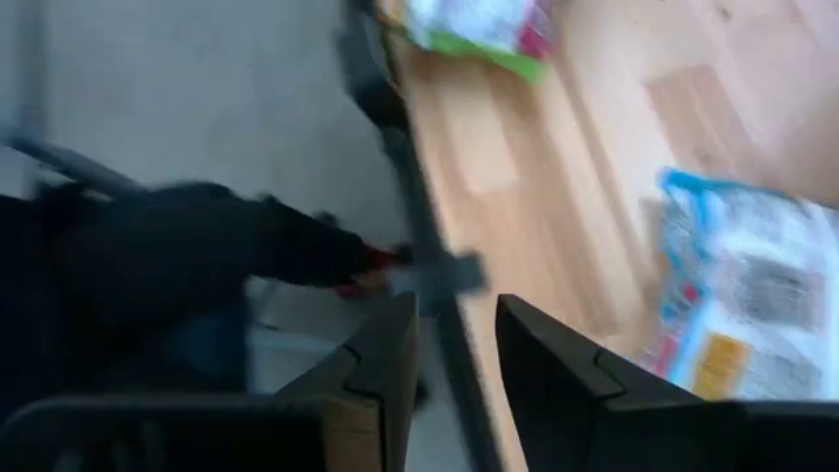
How far forward must the end effector still travel before its fingertips draw level with the silver-blue packet at [747, 302]?
2.4 inches
By how much, and which way, is the silver-blue packet at [747, 302] off to the side of the gripper?
right 5.0 inches
